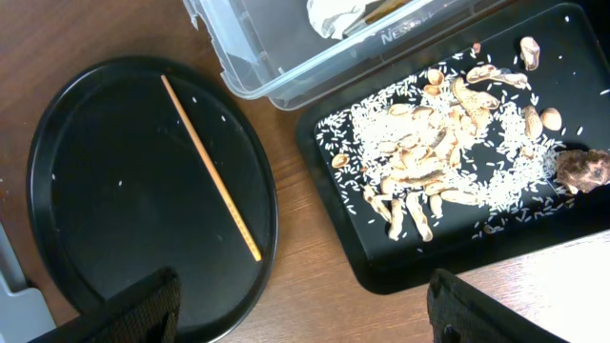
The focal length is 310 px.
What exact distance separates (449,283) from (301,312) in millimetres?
300

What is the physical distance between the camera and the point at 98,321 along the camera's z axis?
6.1 cm

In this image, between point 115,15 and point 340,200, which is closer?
point 340,200

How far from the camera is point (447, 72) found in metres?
0.284

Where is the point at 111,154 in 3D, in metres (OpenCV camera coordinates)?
(-0.246, -0.021, 0.397)

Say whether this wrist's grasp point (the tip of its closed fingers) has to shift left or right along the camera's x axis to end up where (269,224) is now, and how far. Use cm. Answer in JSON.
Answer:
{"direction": "left", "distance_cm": 3.6}

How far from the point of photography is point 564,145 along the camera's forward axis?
26.4cm

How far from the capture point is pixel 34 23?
41.9 centimetres

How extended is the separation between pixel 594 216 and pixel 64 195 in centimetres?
59.8

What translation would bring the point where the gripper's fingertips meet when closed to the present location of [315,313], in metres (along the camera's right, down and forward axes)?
(0.014, 0.125, 0.250)

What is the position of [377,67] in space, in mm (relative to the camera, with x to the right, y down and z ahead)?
(74, -101, 301)

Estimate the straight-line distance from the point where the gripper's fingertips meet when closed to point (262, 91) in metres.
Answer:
0.166

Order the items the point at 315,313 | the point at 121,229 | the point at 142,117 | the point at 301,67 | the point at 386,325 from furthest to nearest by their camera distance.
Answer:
the point at 121,229 > the point at 142,117 > the point at 315,313 > the point at 386,325 > the point at 301,67

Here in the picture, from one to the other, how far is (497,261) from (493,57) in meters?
0.179

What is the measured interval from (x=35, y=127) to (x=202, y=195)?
0.939 feet

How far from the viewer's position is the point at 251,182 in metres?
0.346

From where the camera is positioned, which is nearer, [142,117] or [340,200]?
[340,200]

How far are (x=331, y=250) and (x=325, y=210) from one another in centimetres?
4.4

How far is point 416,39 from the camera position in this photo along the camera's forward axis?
0.290m

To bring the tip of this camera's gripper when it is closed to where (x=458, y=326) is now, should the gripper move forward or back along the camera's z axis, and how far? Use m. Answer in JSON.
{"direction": "back", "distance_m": 0.018}

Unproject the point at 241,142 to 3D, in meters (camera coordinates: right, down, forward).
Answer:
(-0.067, -0.032, 0.344)

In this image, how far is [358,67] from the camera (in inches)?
12.00

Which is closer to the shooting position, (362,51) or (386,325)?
(362,51)

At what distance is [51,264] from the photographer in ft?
1.384

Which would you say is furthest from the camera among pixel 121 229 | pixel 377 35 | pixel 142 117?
pixel 121 229

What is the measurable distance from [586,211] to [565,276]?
2.43 inches

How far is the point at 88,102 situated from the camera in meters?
0.399
